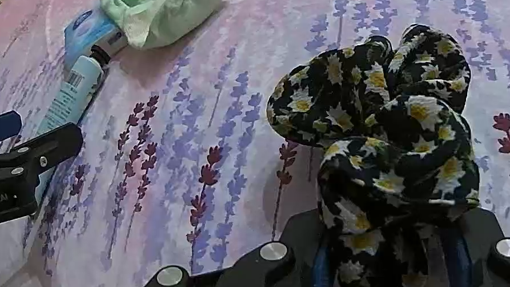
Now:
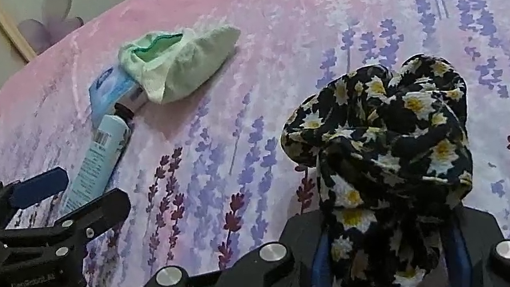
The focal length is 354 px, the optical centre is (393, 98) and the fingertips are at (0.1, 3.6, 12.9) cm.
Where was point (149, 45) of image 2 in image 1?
out of view
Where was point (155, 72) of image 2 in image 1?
[137, 17]
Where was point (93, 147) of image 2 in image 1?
[65, 88]
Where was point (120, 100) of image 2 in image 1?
[98, 42]
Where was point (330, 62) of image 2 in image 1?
[322, 26]
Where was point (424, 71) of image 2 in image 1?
[427, 47]
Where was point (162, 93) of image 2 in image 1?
[145, 38]
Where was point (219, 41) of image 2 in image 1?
out of view
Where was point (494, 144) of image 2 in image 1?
[480, 122]
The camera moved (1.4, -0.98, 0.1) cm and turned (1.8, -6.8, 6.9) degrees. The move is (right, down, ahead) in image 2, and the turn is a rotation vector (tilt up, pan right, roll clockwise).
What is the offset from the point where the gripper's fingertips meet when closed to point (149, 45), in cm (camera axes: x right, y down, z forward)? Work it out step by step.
Match in image 1: out of view, so can't triangulate
Depth ≈ 23.1 cm
Right of the camera ≈ -19.5 cm
Down from the camera ≈ -4.3 cm
Offset = (right, down, depth) − fingertips = (-19.5, -4.3, 23.1) − (0.1, 3.6, 12.9) = (-19.6, -7.9, 10.2) cm
Would closing now pinch that exact spot? no
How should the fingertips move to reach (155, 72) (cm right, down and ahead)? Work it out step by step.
Match in image 1: (137, 17)
Lens distortion: too large to triangulate
Depth ≈ 19.8 cm
Right of the camera ≈ -16.1 cm
Down from the camera ≈ -1.8 cm
Offset = (right, down, depth) − fingertips = (-16.1, -1.8, 19.8) − (0.1, 3.6, 12.9) = (-16.2, -5.4, 6.9) cm
Would closing now pinch that exact spot? no
